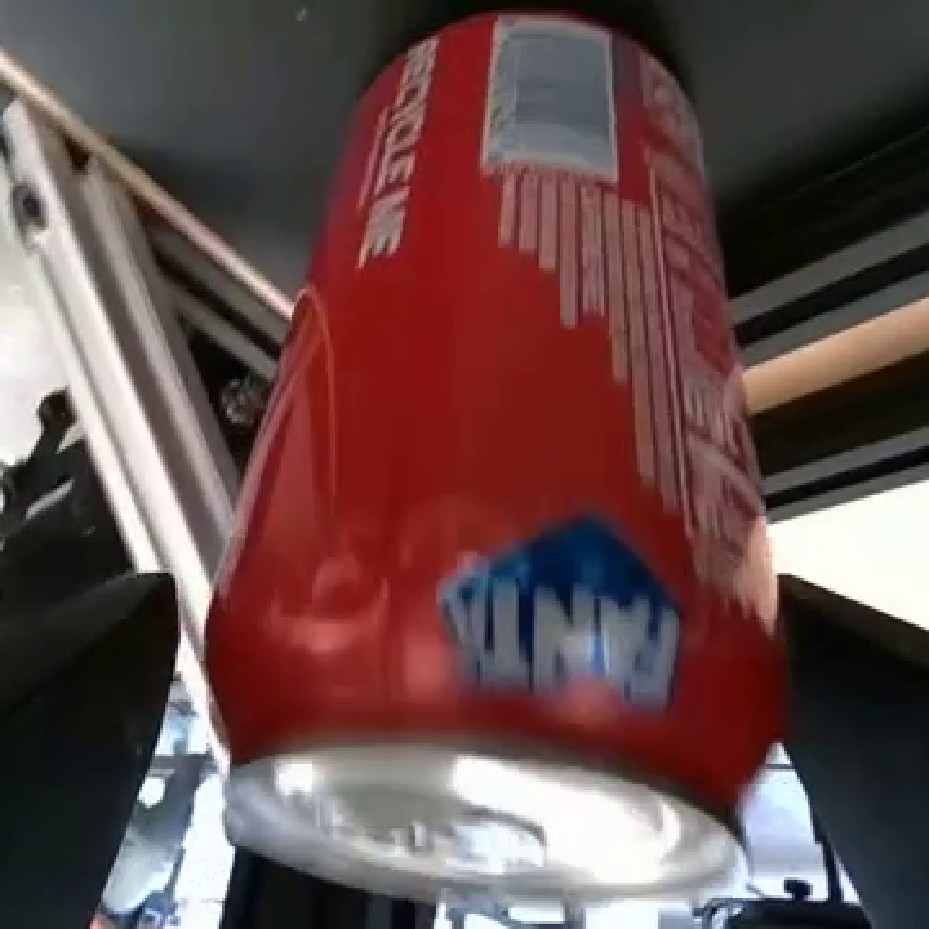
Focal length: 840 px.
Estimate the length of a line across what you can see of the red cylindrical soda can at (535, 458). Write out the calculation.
True size ≈ 5.8 cm
Edges: (251, 458), (754, 458)
Size in the image = 754 − 251 = 503 px
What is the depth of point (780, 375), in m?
0.18
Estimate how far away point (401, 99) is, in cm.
12.2
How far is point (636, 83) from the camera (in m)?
0.12
